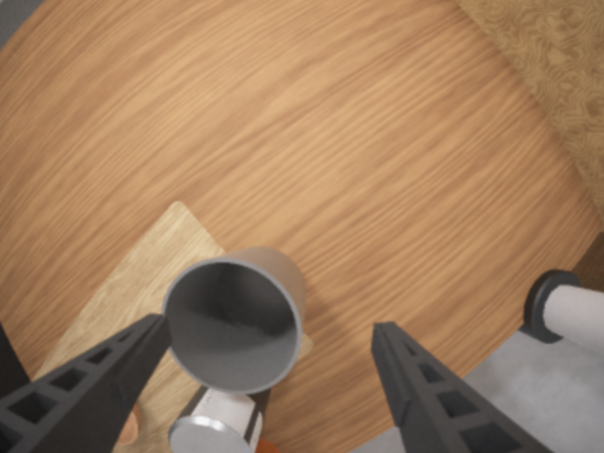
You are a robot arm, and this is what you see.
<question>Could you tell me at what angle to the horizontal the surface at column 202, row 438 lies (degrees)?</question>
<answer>0</answer>
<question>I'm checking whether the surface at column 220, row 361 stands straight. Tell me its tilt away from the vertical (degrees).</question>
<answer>0</answer>
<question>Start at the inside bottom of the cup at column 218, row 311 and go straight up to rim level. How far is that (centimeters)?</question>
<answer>11.7</answer>
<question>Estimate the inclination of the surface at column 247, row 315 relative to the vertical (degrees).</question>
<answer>90</answer>
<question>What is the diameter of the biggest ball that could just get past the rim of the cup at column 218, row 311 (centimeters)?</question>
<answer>8.6</answer>
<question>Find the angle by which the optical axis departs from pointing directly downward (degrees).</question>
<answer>2</answer>
